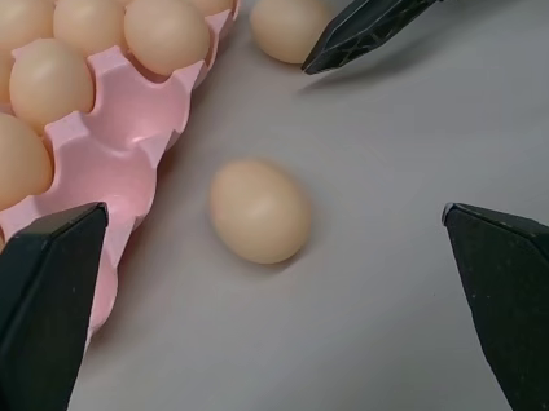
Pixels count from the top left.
Kindly provide the distance between pixel (119, 347) and pixel (67, 176). Give it in cm. Roughly is fine. Say it as you would aloud. eight centimetres
how much behind pixel (295, 210) is pixel (157, 22)
Give it in cm. Roughly is fine. Say it as you would aloud. three centimetres
What's the 3D distance pixel (149, 107) to pixel (96, 51), in cm? Roughly is fine. Say it as you would aloud. four centimetres
Is pixel (119, 347) or pixel (342, 42) the nearer one? pixel (119, 347)
Can you estimate how far pixel (342, 42) is from pixel (157, 22), in cm? Roughly is fine. Say it as you would aloud. nine centimetres
From this vantage point, how far off is pixel (96, 51), in cm? Roughly is fine. Say it as you would aloud. twenty-four centimetres
